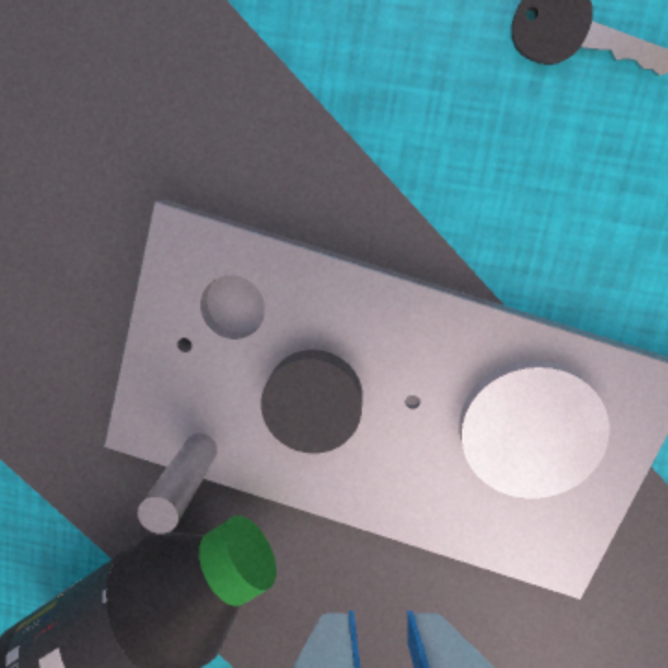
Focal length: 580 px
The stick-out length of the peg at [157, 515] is 4.6 centimetres.
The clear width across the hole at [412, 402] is 0.6 centimetres.
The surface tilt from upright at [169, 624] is 59°.
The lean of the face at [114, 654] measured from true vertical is 77°.
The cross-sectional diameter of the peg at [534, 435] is 5.1 centimetres.
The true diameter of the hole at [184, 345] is 0.6 centimetres.
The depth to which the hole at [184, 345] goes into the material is 1.0 centimetres.
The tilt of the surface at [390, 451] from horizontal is 0°.
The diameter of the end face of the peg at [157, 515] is 1.3 centimetres.
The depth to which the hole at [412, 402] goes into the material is 0.4 centimetres.
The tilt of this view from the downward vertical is 16°.
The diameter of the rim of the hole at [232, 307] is 2.4 centimetres.
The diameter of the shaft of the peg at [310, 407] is 3.7 centimetres.
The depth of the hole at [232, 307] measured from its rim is 0.9 centimetres.
